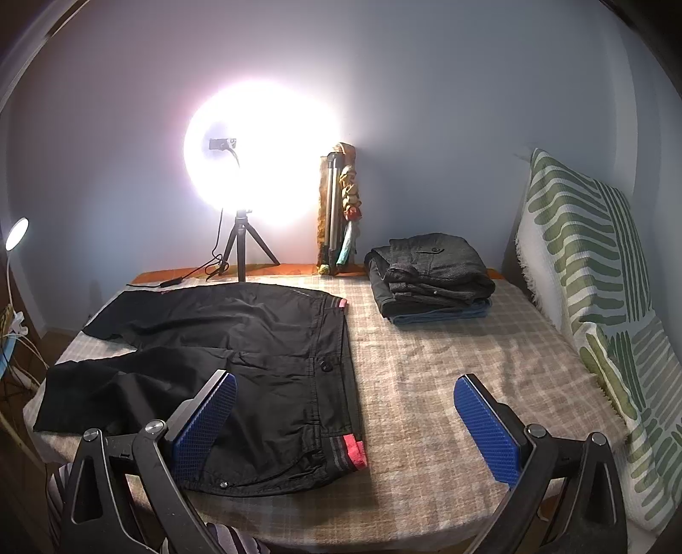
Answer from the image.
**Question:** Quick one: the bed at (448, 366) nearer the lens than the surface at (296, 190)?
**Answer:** yes

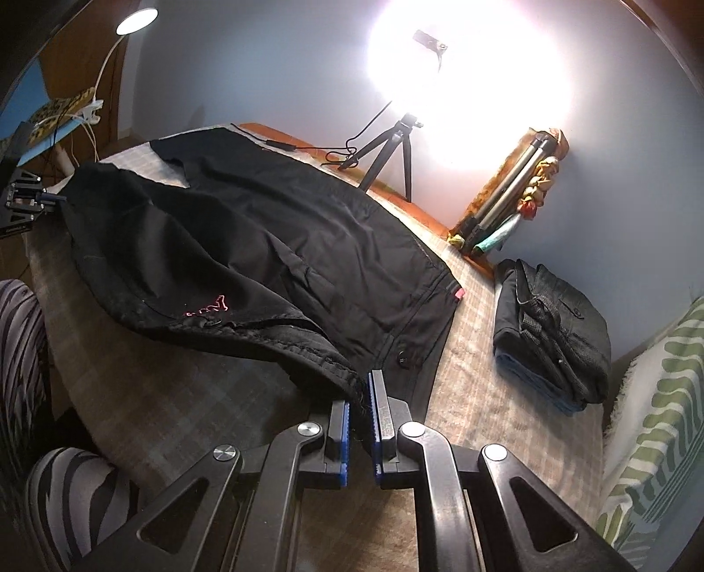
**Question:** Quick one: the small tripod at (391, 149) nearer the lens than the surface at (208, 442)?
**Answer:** no

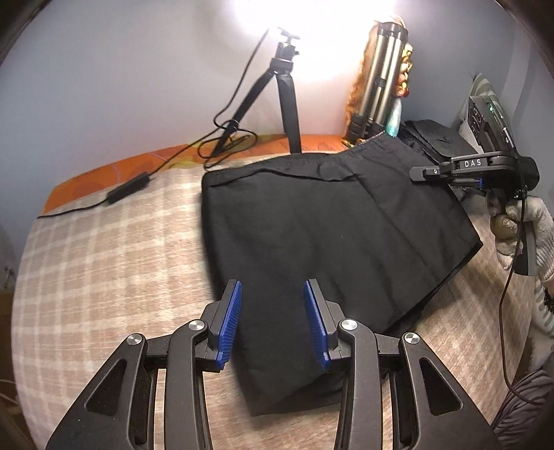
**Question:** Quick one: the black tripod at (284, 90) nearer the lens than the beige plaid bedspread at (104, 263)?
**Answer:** no

